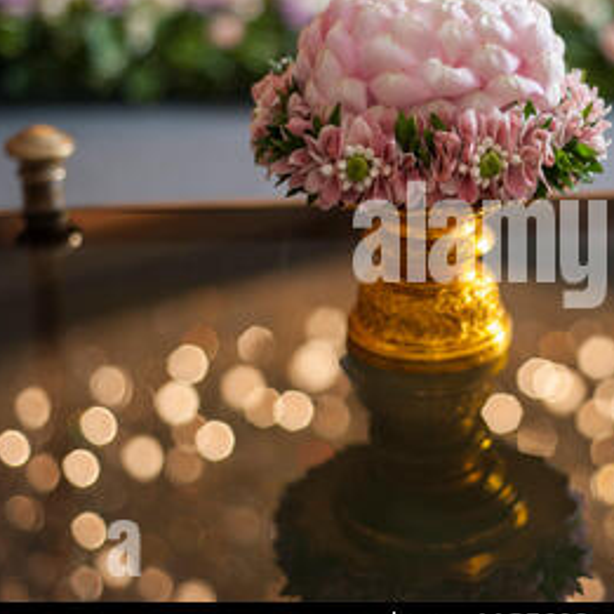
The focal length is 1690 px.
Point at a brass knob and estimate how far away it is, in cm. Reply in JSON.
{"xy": [43, 179], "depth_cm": 107.8}
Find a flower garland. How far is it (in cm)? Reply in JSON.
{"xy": [426, 149], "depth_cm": 80.1}
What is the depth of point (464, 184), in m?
0.807
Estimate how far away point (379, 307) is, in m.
0.895
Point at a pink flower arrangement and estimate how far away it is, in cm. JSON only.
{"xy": [426, 99], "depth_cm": 80.5}
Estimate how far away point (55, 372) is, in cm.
93.4
